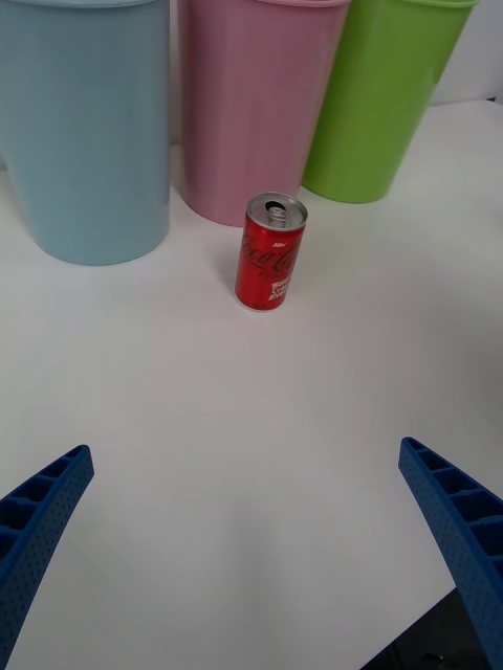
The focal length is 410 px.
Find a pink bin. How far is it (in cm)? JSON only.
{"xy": [258, 98], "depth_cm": 37.4}
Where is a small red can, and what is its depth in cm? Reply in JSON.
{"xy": [269, 252], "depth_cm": 34.8}
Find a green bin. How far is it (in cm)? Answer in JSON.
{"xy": [384, 93], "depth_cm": 43.9}
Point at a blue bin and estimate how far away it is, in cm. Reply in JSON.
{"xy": [85, 127], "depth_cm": 30.7}
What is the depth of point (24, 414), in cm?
30.7
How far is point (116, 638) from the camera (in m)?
0.228
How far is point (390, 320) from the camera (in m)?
0.414
